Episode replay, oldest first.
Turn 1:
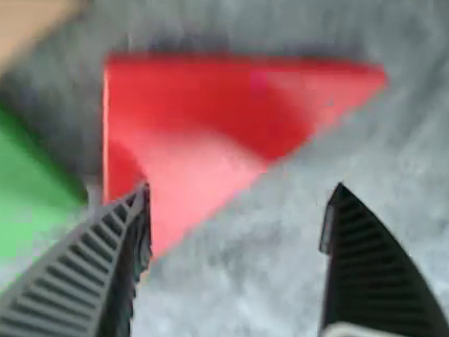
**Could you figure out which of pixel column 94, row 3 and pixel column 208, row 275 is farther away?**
pixel column 208, row 275

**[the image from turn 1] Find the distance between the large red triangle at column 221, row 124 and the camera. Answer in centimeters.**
11.4 centimetres

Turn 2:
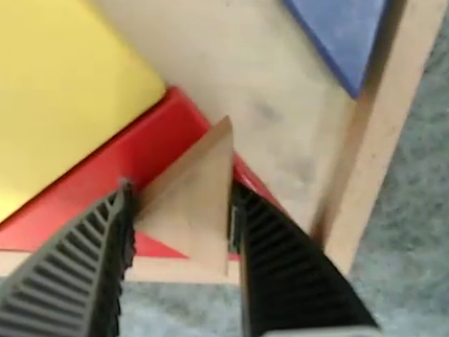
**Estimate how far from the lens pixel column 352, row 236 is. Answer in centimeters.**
14.0 centimetres

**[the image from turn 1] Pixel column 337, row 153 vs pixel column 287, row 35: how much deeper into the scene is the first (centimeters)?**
2.3 centimetres

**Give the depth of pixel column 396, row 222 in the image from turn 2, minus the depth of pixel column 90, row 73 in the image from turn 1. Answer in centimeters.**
4.3 centimetres

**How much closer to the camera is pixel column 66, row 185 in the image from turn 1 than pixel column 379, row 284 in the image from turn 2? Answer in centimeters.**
5.2 centimetres

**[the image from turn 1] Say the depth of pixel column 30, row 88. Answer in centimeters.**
10.4 centimetres

